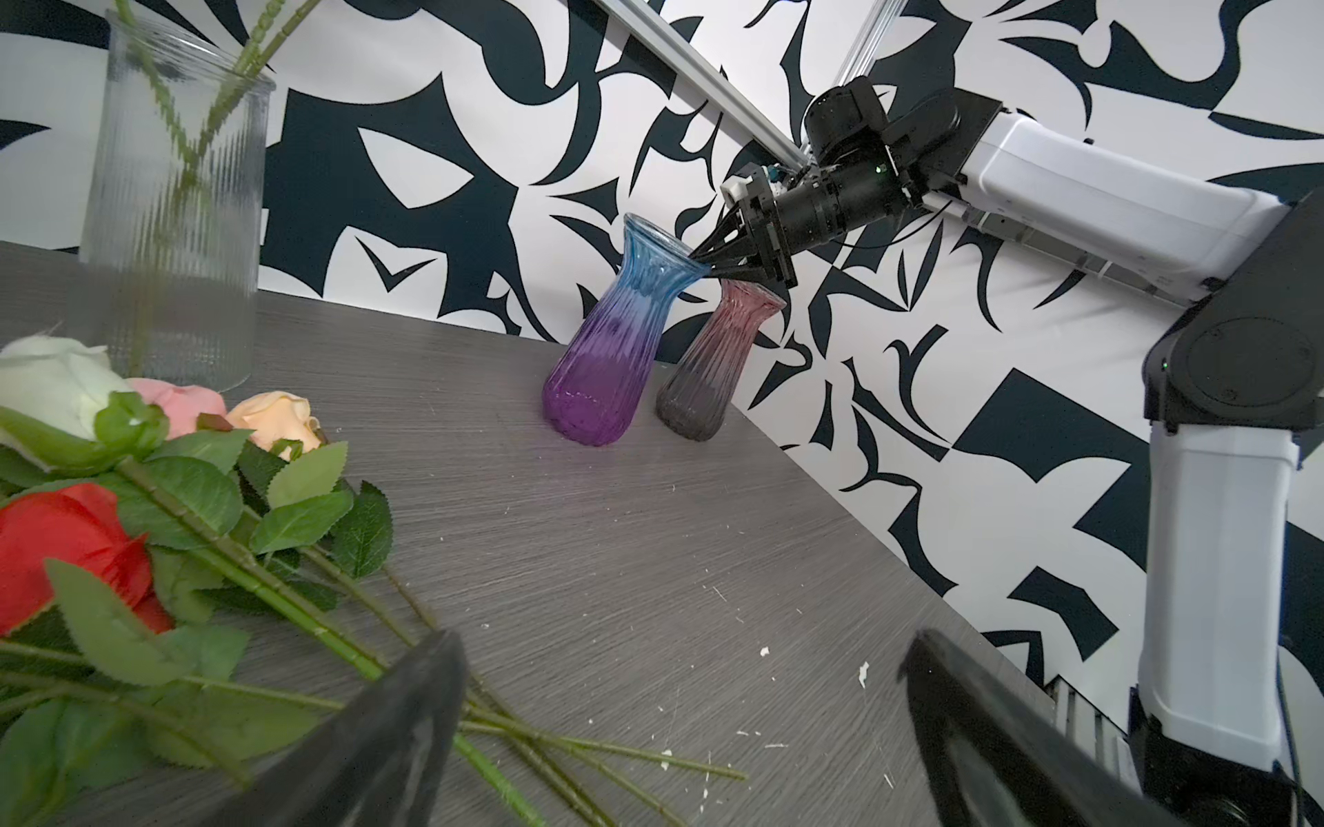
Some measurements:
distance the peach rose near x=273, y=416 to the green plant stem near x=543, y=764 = 24.9cm
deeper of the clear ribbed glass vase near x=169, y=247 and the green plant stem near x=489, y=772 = the clear ribbed glass vase
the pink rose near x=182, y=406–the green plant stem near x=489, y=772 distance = 24.9cm
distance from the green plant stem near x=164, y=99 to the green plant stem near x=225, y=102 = 2.6cm
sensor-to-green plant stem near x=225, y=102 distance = 27.5cm
